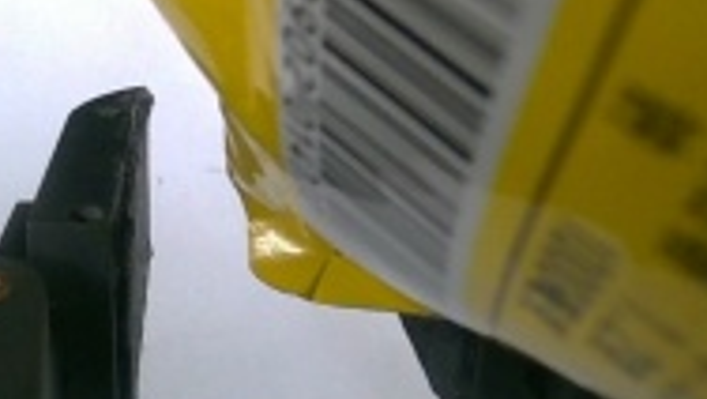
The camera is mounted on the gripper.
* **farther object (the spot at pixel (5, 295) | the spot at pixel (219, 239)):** The spot at pixel (219, 239).
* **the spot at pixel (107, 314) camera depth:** 7.8 cm.
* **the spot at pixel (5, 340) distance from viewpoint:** 6.4 cm.
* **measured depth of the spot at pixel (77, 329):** 7.8 cm.
